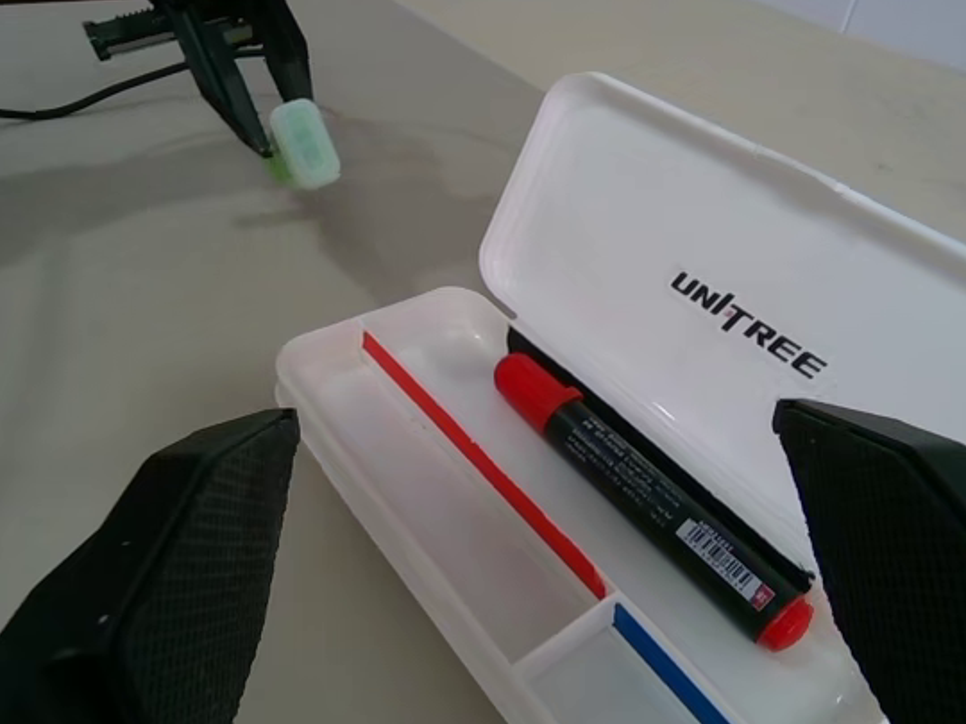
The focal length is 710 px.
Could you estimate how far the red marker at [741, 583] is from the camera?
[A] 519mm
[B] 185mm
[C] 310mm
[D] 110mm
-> B
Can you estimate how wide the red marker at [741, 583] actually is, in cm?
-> 1.6cm.
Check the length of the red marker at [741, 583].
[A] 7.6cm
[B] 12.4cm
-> B
